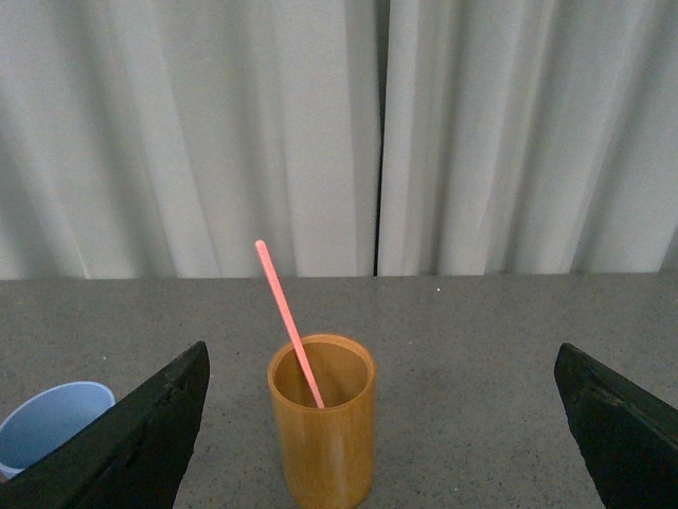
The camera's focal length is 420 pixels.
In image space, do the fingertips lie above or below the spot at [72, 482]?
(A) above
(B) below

(A) above

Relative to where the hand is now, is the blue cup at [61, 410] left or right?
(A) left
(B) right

(A) left

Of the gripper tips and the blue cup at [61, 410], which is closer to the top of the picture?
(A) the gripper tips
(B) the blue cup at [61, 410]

(A) the gripper tips

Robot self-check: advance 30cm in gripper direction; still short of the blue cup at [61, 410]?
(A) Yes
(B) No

(B) No

